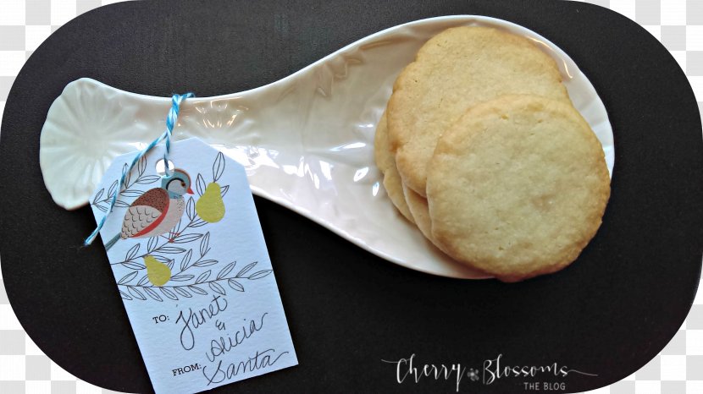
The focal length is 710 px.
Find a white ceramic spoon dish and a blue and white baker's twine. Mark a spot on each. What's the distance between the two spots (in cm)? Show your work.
White ceramic spoon dish: pixel (290, 138), depth ≈ 30.0 cm
Blue and white baker's twine: pixel (142, 152), depth ≈ 27.7 cm
Offset in the image plane ≈ 5.6 cm
Depth offset = 30.0 - 27.7 = 2.3 cm
Total distance = sqrt(offset in the image plane^2 + depth offset^2) = sqrt(5.6^2 + 2.3^2) = 6.1 cm
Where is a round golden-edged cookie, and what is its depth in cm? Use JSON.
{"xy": [517, 187], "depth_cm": 26.1}
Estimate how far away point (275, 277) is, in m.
0.299
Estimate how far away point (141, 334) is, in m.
0.291
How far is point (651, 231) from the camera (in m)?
0.305
